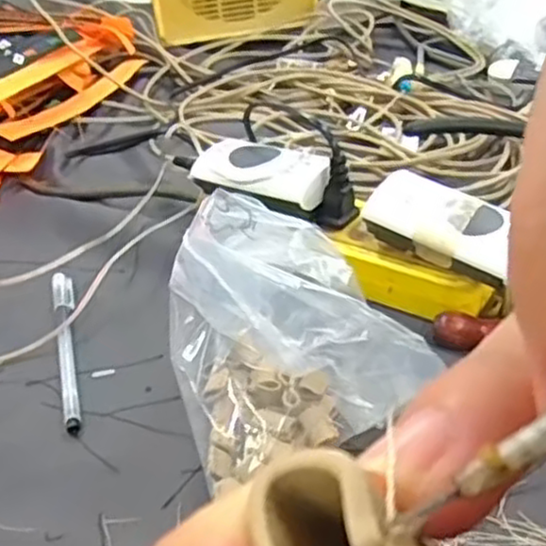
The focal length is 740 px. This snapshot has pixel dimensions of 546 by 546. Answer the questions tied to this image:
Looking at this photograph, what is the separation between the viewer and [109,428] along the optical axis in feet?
1.258

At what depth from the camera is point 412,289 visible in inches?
16.77

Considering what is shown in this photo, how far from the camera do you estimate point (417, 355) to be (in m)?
0.347

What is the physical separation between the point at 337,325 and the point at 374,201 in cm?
12.7

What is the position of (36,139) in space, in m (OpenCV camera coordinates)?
(-0.203, -0.115, 0.645)

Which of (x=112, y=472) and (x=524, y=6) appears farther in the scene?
(x=524, y=6)

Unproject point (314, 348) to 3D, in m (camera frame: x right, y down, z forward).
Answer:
(0.017, 0.032, 0.311)

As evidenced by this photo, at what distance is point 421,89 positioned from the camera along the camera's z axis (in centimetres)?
62.7

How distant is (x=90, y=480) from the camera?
358 millimetres

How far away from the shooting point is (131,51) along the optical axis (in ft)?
2.594

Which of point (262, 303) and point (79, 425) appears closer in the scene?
point (262, 303)

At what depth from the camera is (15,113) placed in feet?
2.155

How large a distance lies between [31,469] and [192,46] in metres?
0.566

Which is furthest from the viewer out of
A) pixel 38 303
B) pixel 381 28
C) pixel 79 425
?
pixel 381 28

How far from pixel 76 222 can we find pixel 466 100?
329 mm

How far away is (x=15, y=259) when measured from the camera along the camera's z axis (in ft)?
1.708

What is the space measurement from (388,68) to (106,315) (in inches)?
16.75

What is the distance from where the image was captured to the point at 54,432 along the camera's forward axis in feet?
1.261

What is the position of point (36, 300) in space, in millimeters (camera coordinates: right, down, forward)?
(-150, 17, 476)

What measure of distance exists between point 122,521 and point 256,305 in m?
0.120

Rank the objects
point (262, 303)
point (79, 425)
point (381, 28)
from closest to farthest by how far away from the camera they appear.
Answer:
point (262, 303), point (79, 425), point (381, 28)

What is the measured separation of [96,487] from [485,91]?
0.505 metres

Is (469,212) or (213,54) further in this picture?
(213,54)
